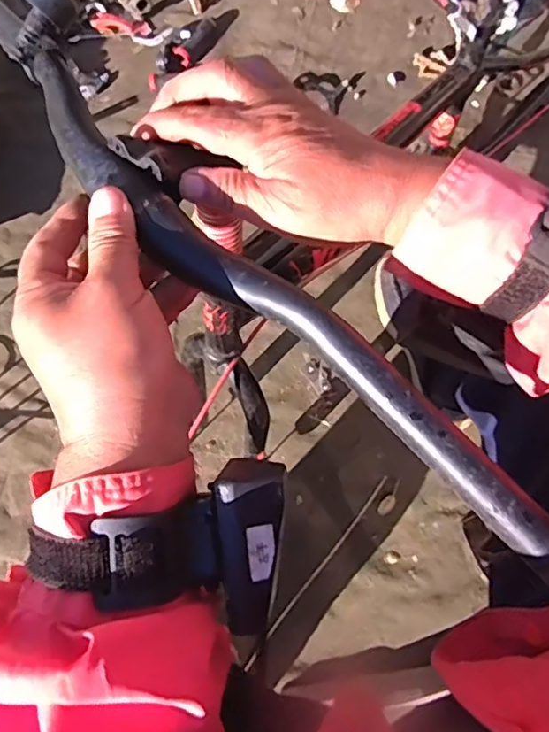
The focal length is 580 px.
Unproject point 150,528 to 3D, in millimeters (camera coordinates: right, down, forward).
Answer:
(-51, 65, 236)

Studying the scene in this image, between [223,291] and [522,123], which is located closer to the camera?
[223,291]

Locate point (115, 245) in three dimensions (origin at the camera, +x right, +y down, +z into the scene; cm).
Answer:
(-7.6, -5.8, 26.8)

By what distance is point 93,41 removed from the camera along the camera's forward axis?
3.348ft

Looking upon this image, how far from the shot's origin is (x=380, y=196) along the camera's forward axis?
0.292 meters

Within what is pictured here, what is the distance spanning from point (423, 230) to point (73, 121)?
0.202 m

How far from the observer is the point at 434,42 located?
99.7cm

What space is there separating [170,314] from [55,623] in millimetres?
166

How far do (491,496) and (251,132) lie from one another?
8.21 inches

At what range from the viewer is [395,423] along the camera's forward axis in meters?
0.274

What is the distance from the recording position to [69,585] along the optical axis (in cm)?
23.2

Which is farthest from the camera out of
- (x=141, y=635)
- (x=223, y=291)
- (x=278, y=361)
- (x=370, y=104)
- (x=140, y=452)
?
(x=370, y=104)

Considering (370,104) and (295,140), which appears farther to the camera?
(370,104)

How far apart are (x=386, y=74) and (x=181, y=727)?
3.422 feet

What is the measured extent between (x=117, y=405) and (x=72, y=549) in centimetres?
5.9

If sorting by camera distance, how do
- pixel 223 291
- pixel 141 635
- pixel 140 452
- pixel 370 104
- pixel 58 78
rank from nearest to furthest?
pixel 141 635 → pixel 140 452 → pixel 223 291 → pixel 58 78 → pixel 370 104

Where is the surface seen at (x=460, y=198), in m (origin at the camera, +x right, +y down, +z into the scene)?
(0.089, -0.081, 0.281)

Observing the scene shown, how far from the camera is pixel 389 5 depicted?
105.8 cm

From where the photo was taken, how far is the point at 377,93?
1.019 meters

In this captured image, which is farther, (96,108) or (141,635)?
(96,108)

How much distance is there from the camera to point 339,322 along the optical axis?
0.279 meters

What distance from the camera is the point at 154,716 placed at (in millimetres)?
233

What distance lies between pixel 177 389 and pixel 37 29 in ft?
0.799
